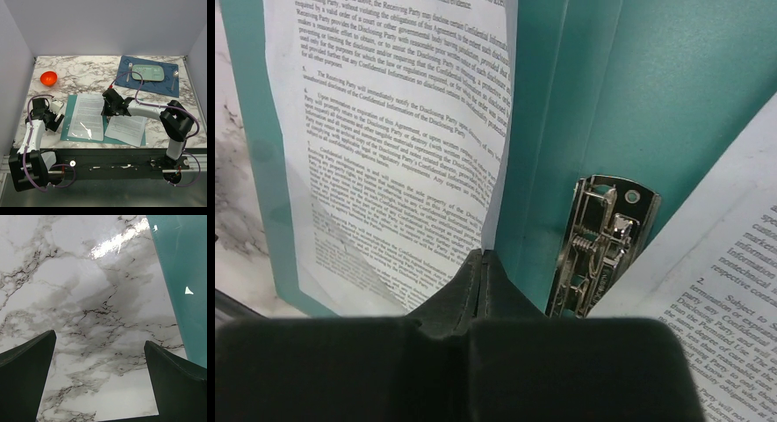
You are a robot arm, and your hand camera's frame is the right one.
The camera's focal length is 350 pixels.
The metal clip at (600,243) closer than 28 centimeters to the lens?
yep
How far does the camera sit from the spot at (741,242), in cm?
13.3 centimeters
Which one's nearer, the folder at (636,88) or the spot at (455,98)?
the folder at (636,88)
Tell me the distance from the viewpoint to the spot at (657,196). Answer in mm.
141 millimeters
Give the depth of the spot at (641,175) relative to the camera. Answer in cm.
14.2 centimeters
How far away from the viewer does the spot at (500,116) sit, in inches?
6.1 inches
